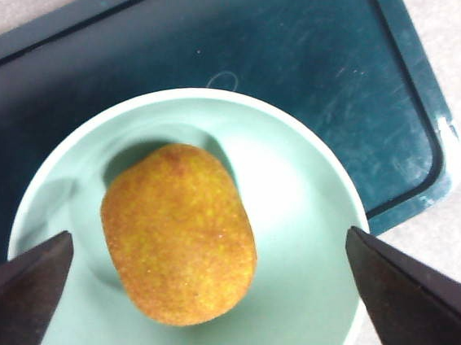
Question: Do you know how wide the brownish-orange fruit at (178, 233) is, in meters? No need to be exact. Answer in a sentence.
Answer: Measured across, the brownish-orange fruit at (178, 233) comes to 0.06 m.

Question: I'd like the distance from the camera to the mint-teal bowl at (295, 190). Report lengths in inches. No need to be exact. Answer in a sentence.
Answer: The z-distance from the camera to the mint-teal bowl at (295, 190) is 7 in.

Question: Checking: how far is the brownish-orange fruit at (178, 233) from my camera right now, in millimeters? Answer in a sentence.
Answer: In camera coordinates, the brownish-orange fruit at (178, 233) has a depth of 136 mm.

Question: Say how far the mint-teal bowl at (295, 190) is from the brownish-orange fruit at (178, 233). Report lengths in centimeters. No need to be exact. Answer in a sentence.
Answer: The distance from the mint-teal bowl at (295, 190) to the brownish-orange fruit at (178, 233) is 6 cm.

